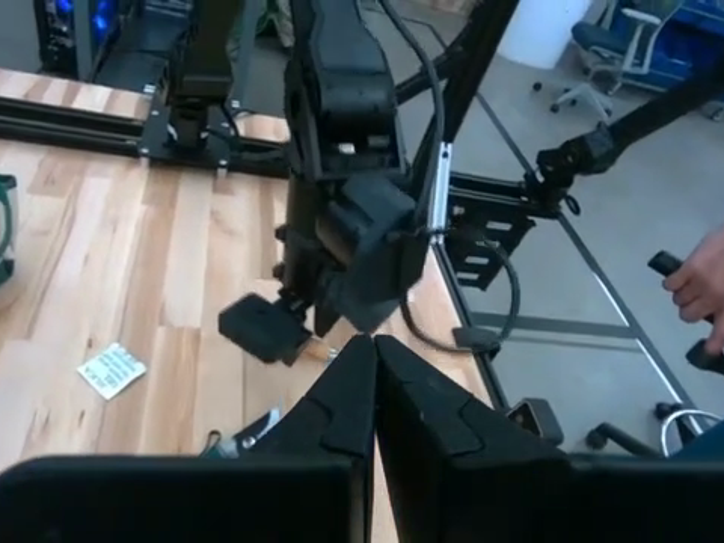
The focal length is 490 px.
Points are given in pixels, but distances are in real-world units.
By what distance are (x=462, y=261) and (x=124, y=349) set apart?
2.114 ft

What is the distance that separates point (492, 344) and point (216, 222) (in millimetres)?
393

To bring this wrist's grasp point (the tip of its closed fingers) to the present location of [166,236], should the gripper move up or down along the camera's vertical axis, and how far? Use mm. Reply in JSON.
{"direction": "up", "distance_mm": 65}

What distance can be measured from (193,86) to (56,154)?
8.74 inches

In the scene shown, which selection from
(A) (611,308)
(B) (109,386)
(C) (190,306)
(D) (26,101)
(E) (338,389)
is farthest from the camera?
(A) (611,308)

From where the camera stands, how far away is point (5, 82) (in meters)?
0.705

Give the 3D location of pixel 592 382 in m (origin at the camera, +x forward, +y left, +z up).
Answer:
(1.896, -0.868, -0.421)

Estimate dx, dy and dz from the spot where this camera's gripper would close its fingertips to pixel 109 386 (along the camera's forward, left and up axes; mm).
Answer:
(334, 242, -89)

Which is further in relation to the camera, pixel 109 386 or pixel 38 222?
pixel 38 222

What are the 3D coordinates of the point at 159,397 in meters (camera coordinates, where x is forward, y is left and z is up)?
(0.454, 0.195, -0.121)

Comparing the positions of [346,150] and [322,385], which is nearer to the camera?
[322,385]

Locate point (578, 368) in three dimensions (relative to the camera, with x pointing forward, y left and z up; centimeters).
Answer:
(192.3, -82.9, -37.5)

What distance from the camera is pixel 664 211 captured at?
122.79 inches

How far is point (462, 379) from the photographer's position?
583 millimetres

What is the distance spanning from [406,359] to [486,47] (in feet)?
2.149

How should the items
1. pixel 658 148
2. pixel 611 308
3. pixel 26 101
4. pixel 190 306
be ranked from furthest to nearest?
pixel 658 148, pixel 611 308, pixel 26 101, pixel 190 306

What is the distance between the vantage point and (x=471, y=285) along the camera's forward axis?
3.299ft

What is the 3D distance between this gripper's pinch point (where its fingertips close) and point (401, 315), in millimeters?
525

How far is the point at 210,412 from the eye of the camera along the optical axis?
460mm

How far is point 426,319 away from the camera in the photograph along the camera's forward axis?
637 mm

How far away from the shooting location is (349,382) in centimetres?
7.9

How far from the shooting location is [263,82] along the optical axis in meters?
2.755

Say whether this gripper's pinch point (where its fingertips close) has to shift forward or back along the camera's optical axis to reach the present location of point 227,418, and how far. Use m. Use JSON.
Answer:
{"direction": "forward", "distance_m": 0.351}

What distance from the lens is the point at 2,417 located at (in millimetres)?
398

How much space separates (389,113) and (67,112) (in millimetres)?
572

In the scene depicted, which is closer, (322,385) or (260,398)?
(322,385)

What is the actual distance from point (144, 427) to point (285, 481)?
45.8cm
